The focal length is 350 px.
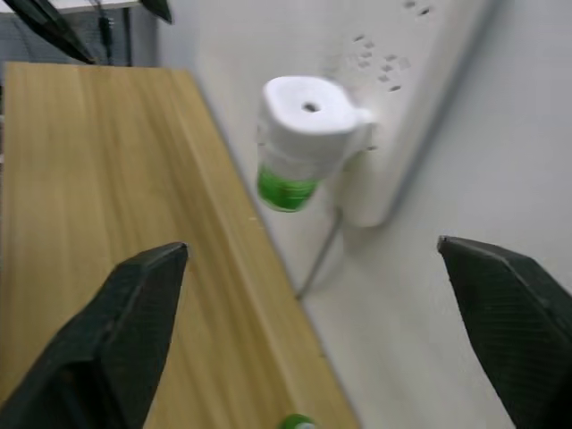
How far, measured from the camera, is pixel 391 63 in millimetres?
177

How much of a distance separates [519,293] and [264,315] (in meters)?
0.354

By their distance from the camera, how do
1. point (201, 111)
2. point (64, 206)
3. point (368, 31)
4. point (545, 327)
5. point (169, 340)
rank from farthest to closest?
point (201, 111) > point (64, 206) > point (368, 31) > point (169, 340) > point (545, 327)

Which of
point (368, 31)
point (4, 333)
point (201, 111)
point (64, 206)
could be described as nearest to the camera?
point (368, 31)

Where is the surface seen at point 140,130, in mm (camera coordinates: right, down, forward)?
(-235, -132, 556)

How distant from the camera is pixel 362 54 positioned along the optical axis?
0.191 m

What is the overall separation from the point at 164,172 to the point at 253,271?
0.205 meters

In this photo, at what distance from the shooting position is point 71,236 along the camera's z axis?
15.98 inches

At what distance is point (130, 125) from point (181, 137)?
0.272ft

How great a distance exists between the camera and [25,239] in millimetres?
389

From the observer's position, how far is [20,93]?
0.546 meters

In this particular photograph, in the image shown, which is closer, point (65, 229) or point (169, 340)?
point (169, 340)

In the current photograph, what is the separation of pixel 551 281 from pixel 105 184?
502 millimetres

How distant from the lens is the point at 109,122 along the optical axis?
551 millimetres

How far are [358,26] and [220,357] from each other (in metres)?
0.322

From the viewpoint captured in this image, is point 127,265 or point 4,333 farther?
point 4,333

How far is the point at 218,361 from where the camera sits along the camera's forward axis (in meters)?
0.357

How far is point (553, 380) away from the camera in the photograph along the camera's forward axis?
0.199 feet

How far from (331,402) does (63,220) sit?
0.369m

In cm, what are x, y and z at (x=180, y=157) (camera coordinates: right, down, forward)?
(-16.4, -8.6, 53.9)

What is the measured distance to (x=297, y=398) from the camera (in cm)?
35.0

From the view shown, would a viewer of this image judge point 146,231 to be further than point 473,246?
Yes

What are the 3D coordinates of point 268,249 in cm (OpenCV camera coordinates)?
(-2.5, 4.7, 46.2)
